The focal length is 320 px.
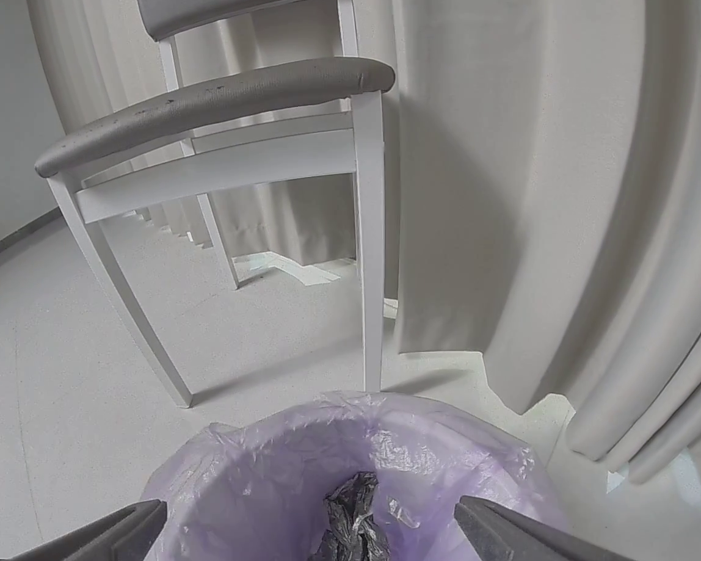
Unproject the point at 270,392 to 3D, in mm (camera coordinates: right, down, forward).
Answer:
(-135, 188, 504)

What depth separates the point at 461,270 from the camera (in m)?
0.457

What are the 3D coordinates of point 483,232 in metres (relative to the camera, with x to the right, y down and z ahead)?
(0.178, -0.068, 0.422)

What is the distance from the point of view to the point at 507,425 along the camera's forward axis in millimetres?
431

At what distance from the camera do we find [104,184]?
0.888 ft

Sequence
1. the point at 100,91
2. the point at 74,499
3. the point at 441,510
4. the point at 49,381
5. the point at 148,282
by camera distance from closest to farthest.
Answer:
the point at 441,510 → the point at 74,499 → the point at 49,381 → the point at 148,282 → the point at 100,91

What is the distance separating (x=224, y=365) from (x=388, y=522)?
0.461m

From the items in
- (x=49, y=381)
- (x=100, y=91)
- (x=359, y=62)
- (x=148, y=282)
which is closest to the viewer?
(x=359, y=62)

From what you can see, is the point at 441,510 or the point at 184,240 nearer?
the point at 441,510

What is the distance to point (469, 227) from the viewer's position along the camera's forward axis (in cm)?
42.0

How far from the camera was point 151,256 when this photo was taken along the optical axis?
104.5 cm

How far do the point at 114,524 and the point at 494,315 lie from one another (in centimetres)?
51.3

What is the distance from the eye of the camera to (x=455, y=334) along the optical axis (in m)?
0.524

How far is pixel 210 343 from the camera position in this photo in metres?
0.619

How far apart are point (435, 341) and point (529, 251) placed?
224mm

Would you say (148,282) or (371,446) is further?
(148,282)

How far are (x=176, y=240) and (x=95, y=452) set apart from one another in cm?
89.6

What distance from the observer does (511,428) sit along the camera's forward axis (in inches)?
16.77

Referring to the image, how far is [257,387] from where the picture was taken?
513mm

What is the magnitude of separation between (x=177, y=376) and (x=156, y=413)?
0.304 feet

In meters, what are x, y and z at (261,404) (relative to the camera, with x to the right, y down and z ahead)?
(-0.147, 0.202, 0.481)

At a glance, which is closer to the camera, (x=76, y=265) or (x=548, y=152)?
(x=548, y=152)

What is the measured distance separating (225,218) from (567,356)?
819 mm
